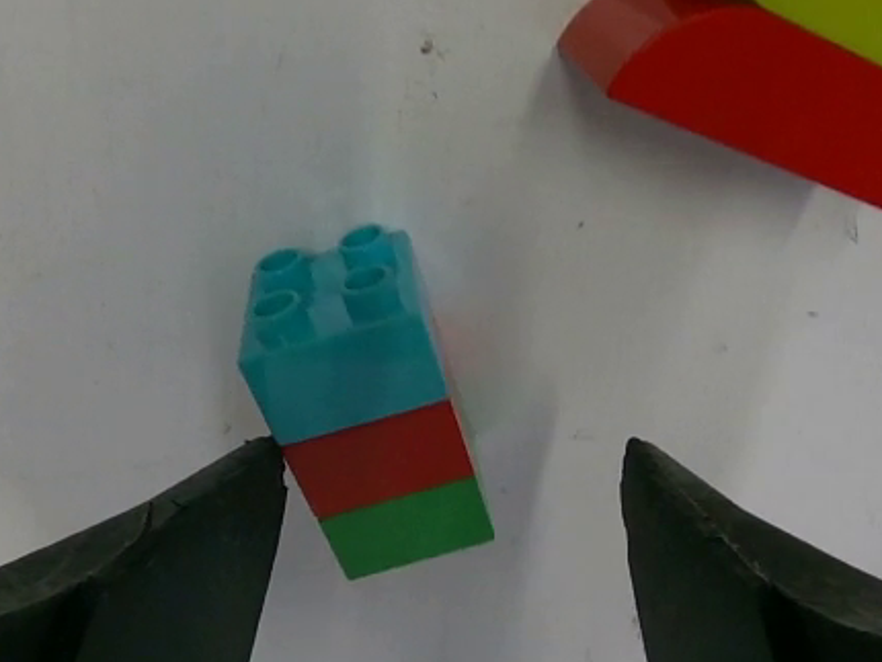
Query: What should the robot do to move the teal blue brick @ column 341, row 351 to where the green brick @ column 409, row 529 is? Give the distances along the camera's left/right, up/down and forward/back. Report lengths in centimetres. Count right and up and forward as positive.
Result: [0.9, -3.5, 2.6]
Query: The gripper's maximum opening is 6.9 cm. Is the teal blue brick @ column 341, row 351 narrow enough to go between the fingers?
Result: Yep.
